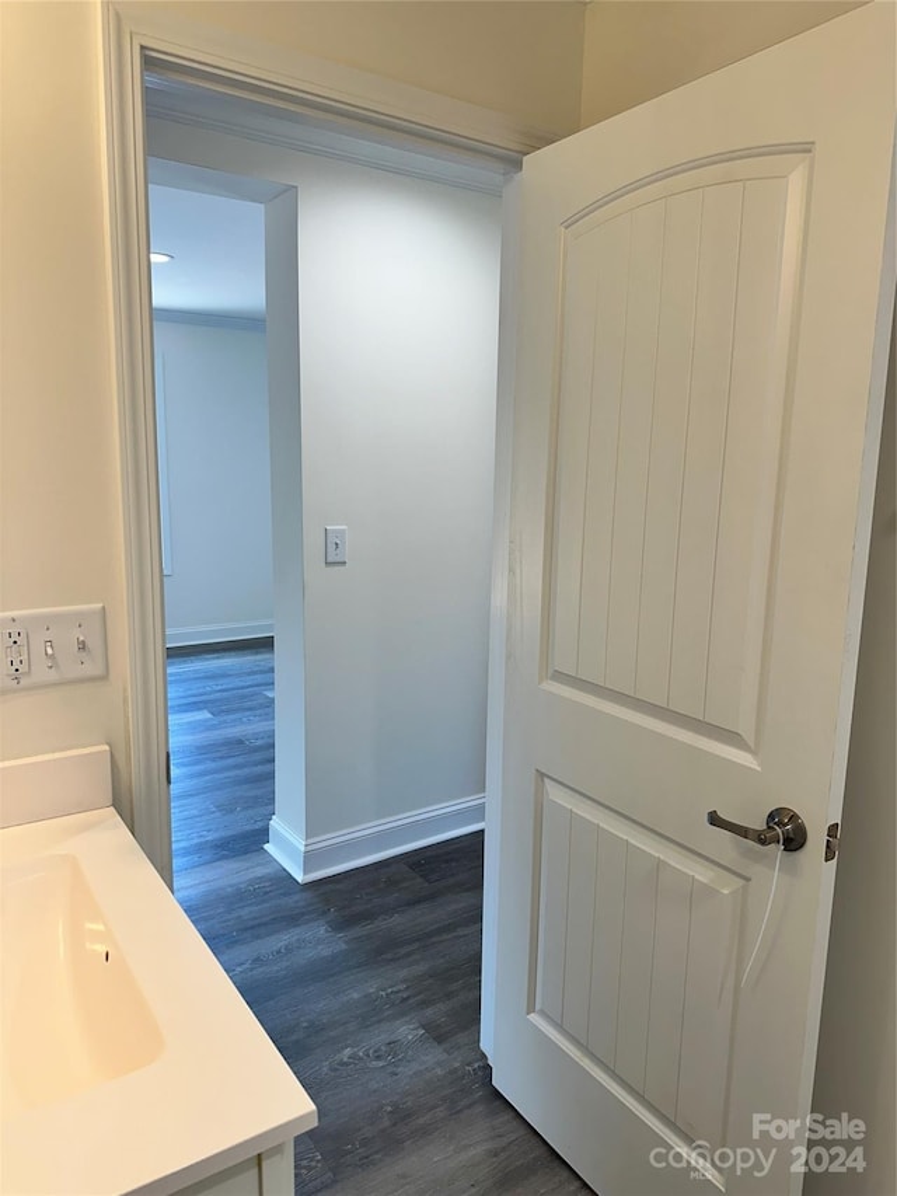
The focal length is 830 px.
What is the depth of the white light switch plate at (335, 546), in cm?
272.5
